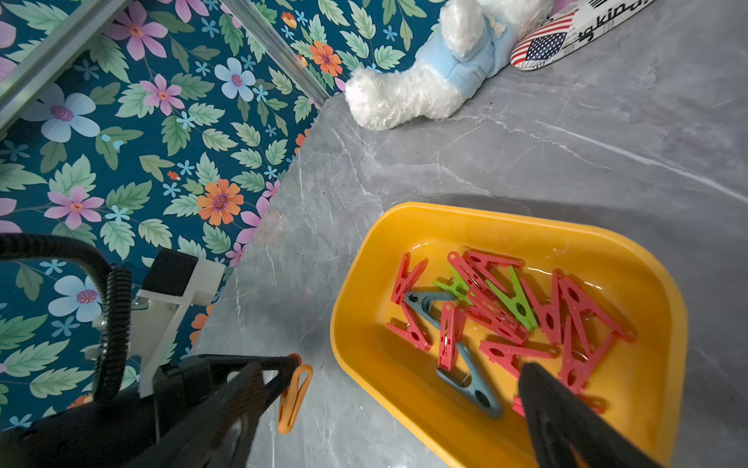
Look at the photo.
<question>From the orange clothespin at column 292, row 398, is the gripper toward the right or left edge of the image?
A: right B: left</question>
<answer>A</answer>
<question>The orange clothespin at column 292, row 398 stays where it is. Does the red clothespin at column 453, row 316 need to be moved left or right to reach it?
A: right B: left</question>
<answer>B</answer>
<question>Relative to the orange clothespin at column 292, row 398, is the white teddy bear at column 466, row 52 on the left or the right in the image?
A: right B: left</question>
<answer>A</answer>
